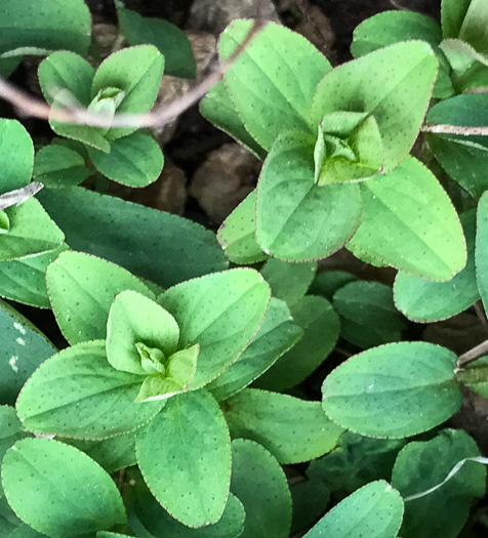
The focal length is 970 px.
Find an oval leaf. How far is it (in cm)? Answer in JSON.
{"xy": [394, 389], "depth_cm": 14.1}
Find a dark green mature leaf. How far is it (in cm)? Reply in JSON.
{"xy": [136, 233], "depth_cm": 14.8}
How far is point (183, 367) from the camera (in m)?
0.125
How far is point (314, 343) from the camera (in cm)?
15.3
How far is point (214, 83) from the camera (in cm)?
14.3
